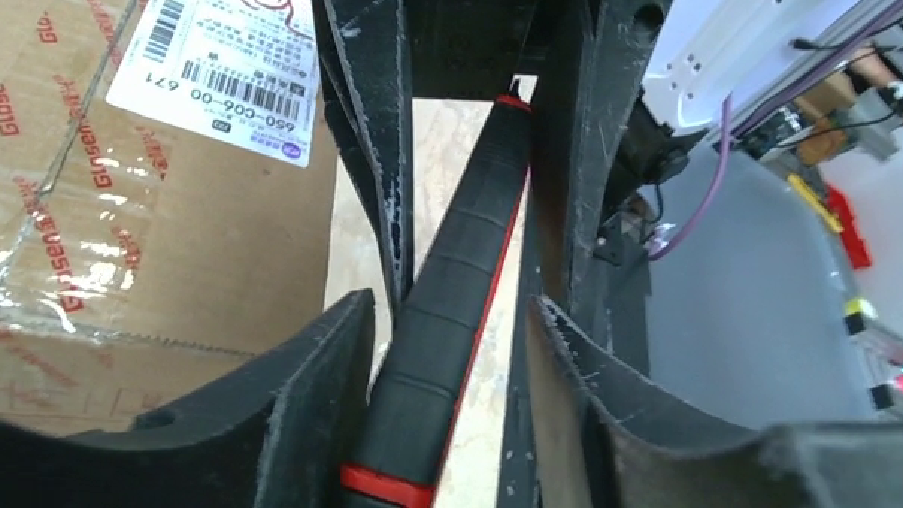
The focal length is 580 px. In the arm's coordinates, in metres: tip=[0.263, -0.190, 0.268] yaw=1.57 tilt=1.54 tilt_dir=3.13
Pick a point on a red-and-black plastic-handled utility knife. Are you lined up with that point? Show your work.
Red-and-black plastic-handled utility knife: at (390, 472)
Spot straight below the gripper: (449, 304)
Offset right in the image ≈ -0.019 m
Offset up in the image ≈ -0.049 m
Image right, in the arm's axes = (cos(yaw), sin(yaw)) = (cos(1.57), sin(1.57)) = (0.001, 1.000)
Image up, in the arm's axes = (-sin(yaw), cos(yaw)) = (-1.000, 0.001)
Move = offset right · image right + offset up · image up = -0.019 · (0.001, 1.000) + (-0.049) · (-1.000, 0.001) = (0.049, -0.019) m
Goal = tip + move = (0.263, -0.190) + (0.049, -0.019) = (0.312, -0.209) m
Distance to move = √(0.049² + (-0.019)²) = 0.053 m
Lined up (within 0.02 m)? 0.053 ≥ 0.02, so no
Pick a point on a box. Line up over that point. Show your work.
Box: at (161, 251)
Spot straight below the gripper: (449, 304)
Offset right in the image ≈ -0.070 m
Offset up in the image ≈ 0.031 m
Image right, in the arm's axes = (cos(yaw), sin(yaw)) = (cos(1.57), sin(1.57)) = (0.001, 1.000)
Image up, in the arm's axes = (-sin(yaw), cos(yaw)) = (-1.000, 0.001)
Move = offset right · image right + offset up · image up = -0.070 · (0.001, 1.000) + 0.031 · (-1.000, 0.001) = (-0.031, -0.070) m
Goal = tip + move = (0.263, -0.190) + (-0.031, -0.070) = (0.232, -0.260) m
Distance to move = √((-0.031)² + (-0.070)²) = 0.077 m
Lined up to begin with (within 0.02 m)? 0.077 ≥ 0.02, so no
